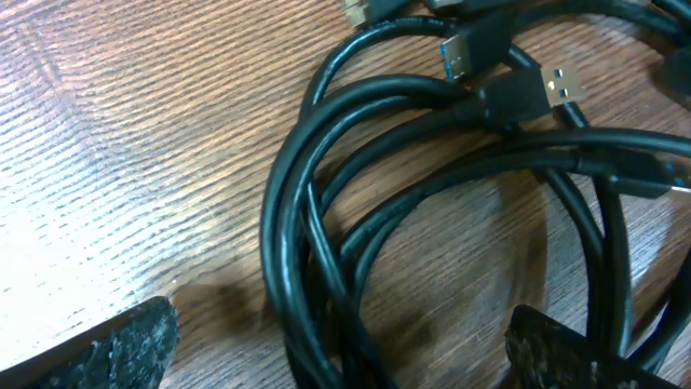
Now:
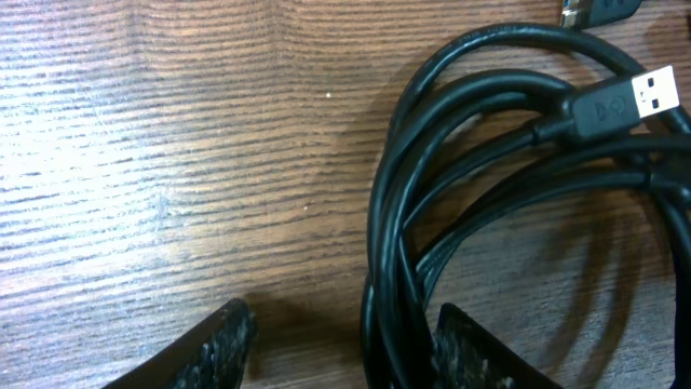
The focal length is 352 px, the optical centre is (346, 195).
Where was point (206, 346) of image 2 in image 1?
on the gripper
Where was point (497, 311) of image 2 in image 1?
[402, 301]
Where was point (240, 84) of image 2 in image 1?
[64, 192]
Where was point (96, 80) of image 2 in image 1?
out of view
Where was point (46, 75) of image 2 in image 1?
out of view
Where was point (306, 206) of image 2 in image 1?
[174, 279]
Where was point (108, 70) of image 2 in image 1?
out of view
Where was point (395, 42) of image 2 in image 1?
[203, 95]
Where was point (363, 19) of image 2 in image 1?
[163, 86]
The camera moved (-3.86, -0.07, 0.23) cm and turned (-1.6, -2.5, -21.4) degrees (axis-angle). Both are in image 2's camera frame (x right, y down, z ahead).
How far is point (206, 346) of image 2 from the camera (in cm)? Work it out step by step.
Match in image 1: it moves with the camera, so can't triangulate
Estimated depth ≈ 6.8 cm
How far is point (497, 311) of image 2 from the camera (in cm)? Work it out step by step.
Match in image 1: (402, 301)
Lens distortion: small
With the camera's turn undone = (402, 301) rotated by (1.6, 2.5, 21.4) degrees = (376, 307)
Disparity in x = 376 − 497 = -121 px
Pixels from centre = 376 − 346 = 30 px
Depth = (focal length × move right − pixels from centre × move ahead) ÷ disparity = (352 × (-3.86) − 30 × 0.23) ÷ (-121) = (-1358.72 − 6.9) ÷ (-121) = -1365.62 ÷ (-121) = 11.3 cm
